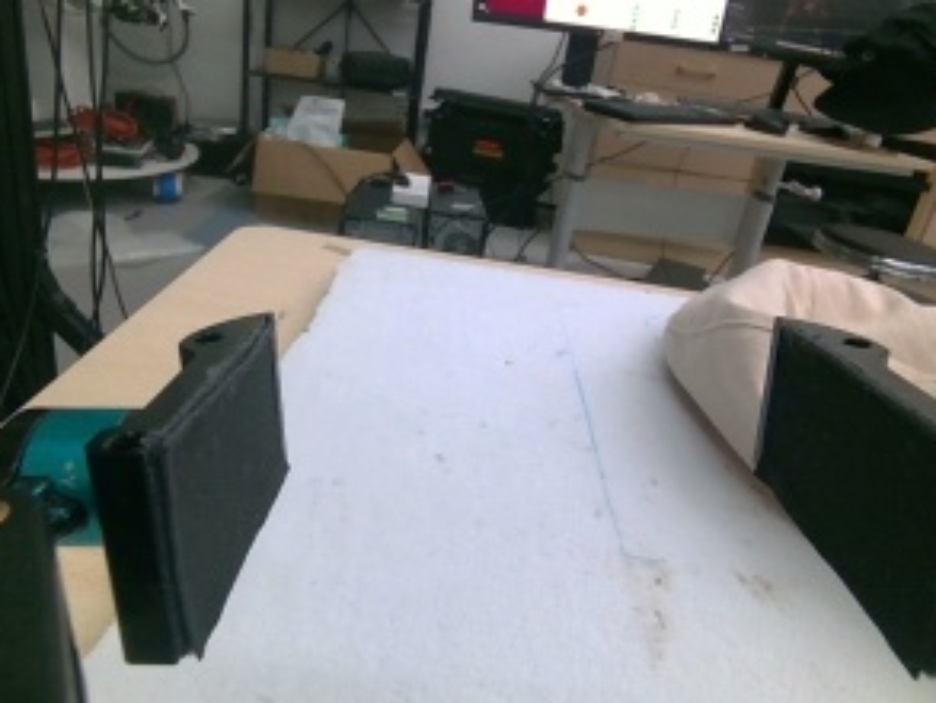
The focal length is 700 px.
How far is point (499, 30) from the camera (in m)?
3.006
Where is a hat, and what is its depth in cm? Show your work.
Pixel: (902, 62)
Edge pixels: (896, 17), (896, 132)
Size in the image = 132 - 17 = 115 px
Physical size ≈ 24.6 cm
Distance = focal length * physical size / size in the image = 700 * 24.6 / 115 = 149.7 cm
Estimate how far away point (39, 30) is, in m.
2.316
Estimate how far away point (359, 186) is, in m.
1.753
